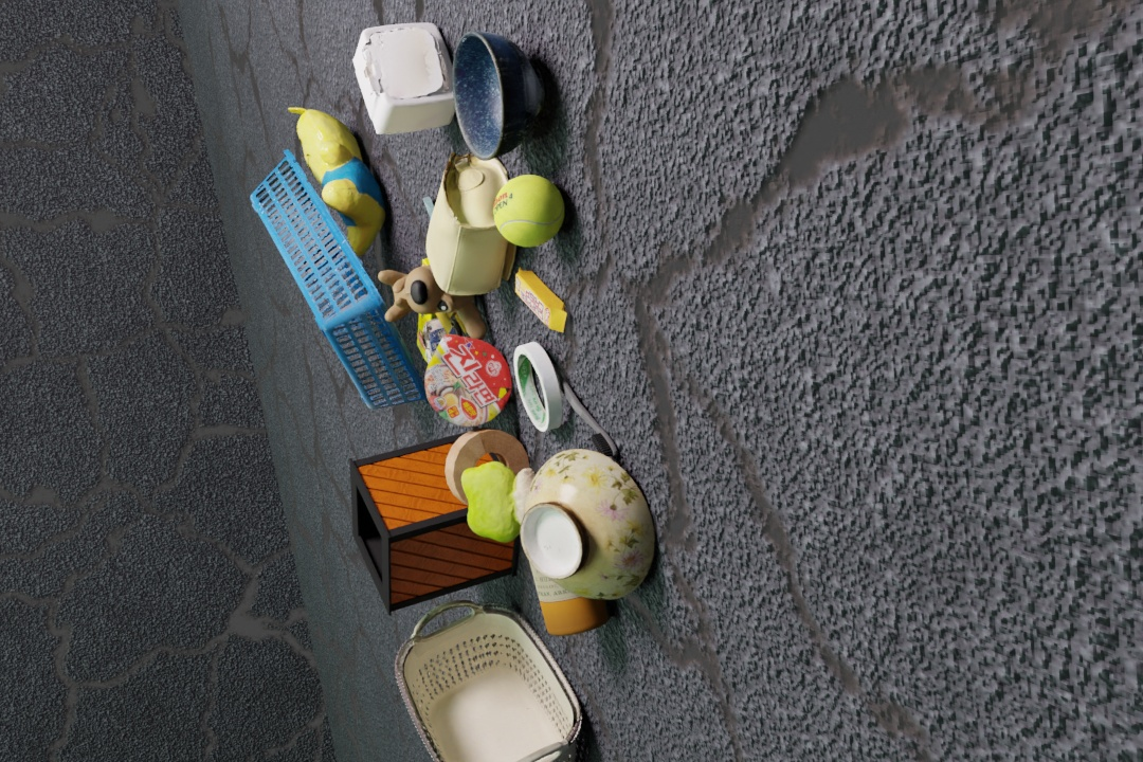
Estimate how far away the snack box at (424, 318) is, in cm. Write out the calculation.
Endpoints: (429, 260), (422, 357)
Real size ≈ 12.5 cm
Size in pixels = √((429 - 422)² + (357 - 260)²) = 97 px
Focal length ≈ 970 px
Depth = focal length × real size / size in pixels = 970 × 12.5 / 97 = 125.0 cm
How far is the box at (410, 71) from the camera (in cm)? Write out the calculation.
Endpoints: (403, 23), (403, 133)
Real size ≈ 11.9 cm
Size in pixels = 133 - 23 = 110 px
Depth = focal length × real size / size in pixels = 970 × 11.9 / 110 = 104.9 cm
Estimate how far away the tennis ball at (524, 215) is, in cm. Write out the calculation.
Endpoints: (492, 209), (565, 209)
Real size ≈ 6.7 cm
Size in pixels = 565 - 492 = 73 px
Depth = focal length × real size / size in pixels = 970 × 6.7 / 73 = 89.0 cm
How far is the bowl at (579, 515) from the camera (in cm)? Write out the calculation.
Endpoints: (588, 449), (588, 598)
Real size ≈ 13.8 cm
Size in pixels = 598 - 449 = 149 px
Depth = focal length × real size / size in pixels = 970 × 13.8 / 149 = 89.8 cm
